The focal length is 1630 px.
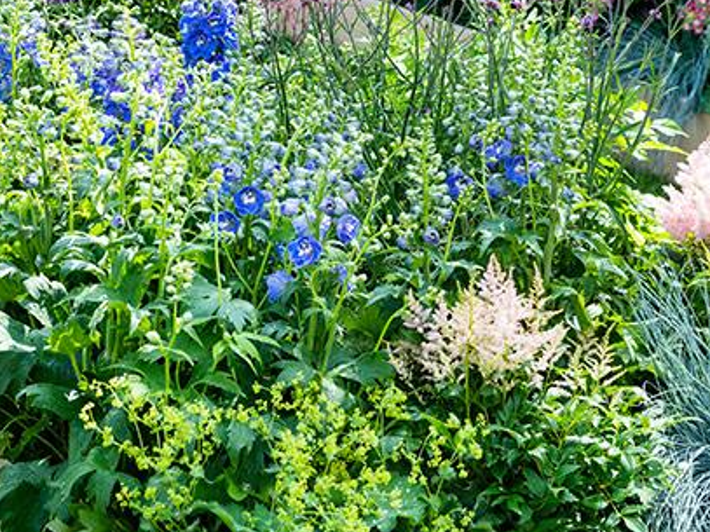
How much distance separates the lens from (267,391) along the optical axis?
3.23 m

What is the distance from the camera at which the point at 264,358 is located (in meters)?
3.27

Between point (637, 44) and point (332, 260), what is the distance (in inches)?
140

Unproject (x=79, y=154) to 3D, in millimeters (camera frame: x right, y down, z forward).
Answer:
(-608, -246, 3584)

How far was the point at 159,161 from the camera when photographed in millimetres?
3519

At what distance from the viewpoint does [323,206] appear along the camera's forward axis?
335 cm

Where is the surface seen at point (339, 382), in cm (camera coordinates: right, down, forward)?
(-3, 24, 331)

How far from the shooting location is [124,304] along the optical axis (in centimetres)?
316

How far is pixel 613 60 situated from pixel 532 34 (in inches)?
25.7

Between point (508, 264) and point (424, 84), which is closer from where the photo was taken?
point (508, 264)

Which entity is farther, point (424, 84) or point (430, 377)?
point (424, 84)

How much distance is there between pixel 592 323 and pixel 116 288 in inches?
41.3

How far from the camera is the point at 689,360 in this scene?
11.8 ft

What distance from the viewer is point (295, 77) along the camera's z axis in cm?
411

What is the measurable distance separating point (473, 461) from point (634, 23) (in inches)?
151

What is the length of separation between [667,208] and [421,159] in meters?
0.94

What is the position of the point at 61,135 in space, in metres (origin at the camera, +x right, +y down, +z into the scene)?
(-0.64, -0.29, 3.57)

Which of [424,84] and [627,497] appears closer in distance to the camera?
[627,497]

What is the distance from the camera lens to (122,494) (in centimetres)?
302

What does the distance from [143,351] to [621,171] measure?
1345 mm

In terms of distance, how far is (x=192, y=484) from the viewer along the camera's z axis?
299 cm
